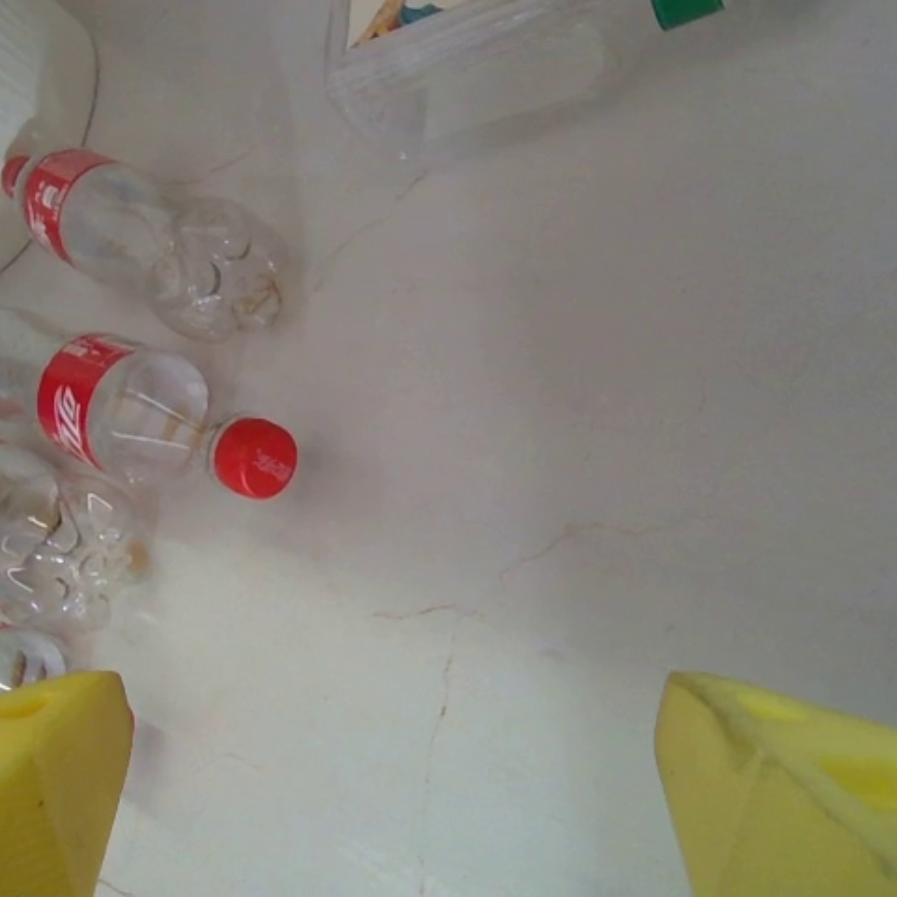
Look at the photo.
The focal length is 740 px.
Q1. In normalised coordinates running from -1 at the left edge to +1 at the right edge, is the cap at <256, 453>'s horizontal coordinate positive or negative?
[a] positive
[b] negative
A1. b

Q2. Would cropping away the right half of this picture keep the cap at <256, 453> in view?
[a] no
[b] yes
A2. b

